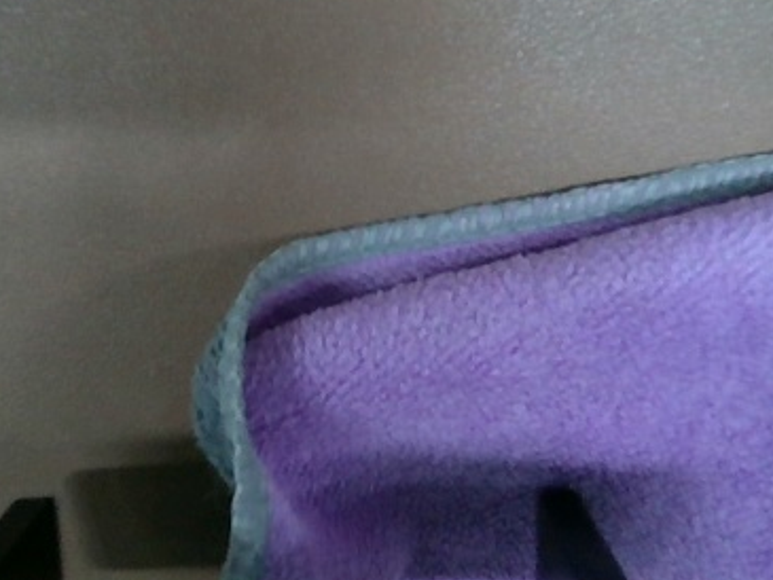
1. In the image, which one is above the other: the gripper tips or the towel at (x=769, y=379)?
the towel at (x=769, y=379)
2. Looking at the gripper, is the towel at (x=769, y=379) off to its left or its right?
right
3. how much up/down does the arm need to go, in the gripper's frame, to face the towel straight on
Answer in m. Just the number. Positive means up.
0.036
